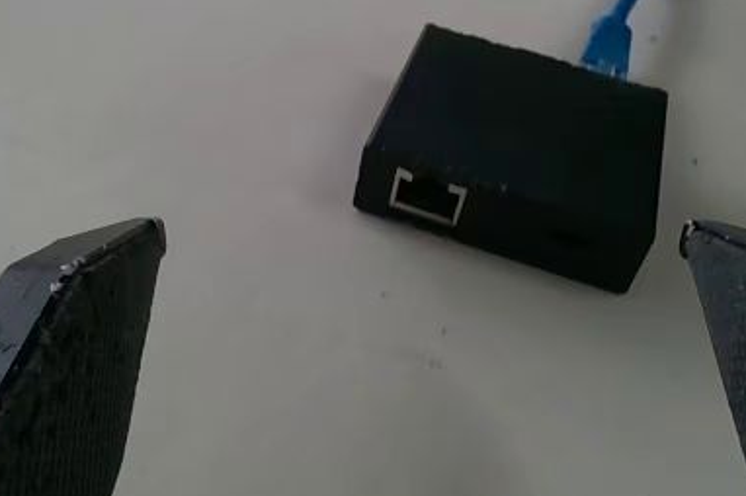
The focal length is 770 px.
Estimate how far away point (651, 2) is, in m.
0.216
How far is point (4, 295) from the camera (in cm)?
7.2
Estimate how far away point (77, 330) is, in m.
0.073
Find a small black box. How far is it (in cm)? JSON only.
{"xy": [516, 153], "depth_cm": 14.8}
